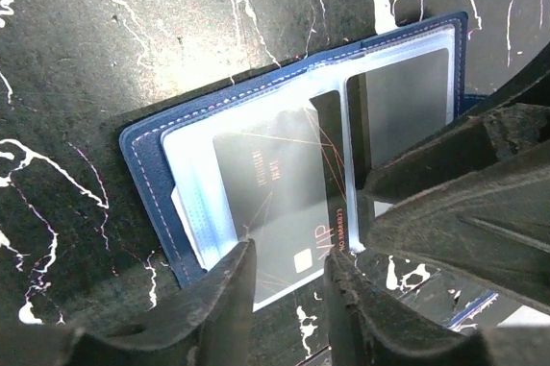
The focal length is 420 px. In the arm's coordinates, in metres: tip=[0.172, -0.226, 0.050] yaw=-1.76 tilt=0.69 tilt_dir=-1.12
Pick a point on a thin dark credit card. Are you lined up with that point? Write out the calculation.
Thin dark credit card: pixel (279, 158)
Spot straight below the gripper: (254, 221)
Gap right in the image ≈ 0.012 m
Gap up in the image ≈ 0.025 m
Image right, in the arm's axes = (cos(yaw), sin(yaw)) = (cos(-1.76), sin(-1.76)) = (-0.188, -0.982)
Image up, in the arm's axes = (-sin(yaw), cos(yaw)) = (0.982, -0.188)
Move = gap right × image right + gap up × image up = 0.012 × (-0.188, -0.982) + 0.025 × (0.982, -0.188) = (0.022, -0.016) m
Target = tip + move = (0.172, -0.226) + (0.022, -0.016) = (0.194, -0.242) m
Length of the move = √(0.022² + (-0.016)²) = 0.027 m
Lined up (within 0.02 m)? 0.027 ≥ 0.02, so no
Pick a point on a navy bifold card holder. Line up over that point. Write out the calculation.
Navy bifold card holder: pixel (251, 158)
Spot straight below the gripper: (254, 221)
Gap right in the image ≈ 0.000 m
Gap up in the image ≈ 0.026 m
Image right, in the arm's axes = (cos(yaw), sin(yaw)) = (cos(-1.76), sin(-1.76)) = (-0.188, -0.982)
Image up, in the arm's axes = (-sin(yaw), cos(yaw)) = (0.982, -0.188)
Move = gap right × image right + gap up × image up = 0.000 × (-0.188, -0.982) + 0.026 × (0.982, -0.188) = (0.026, -0.005) m
Target = tip + move = (0.172, -0.226) + (0.026, -0.005) = (0.198, -0.231) m
Length of the move = √(0.026² + (-0.005)²) = 0.026 m
Lined up before the move (within 0.02 m)? 0.026 ≥ 0.02, so no
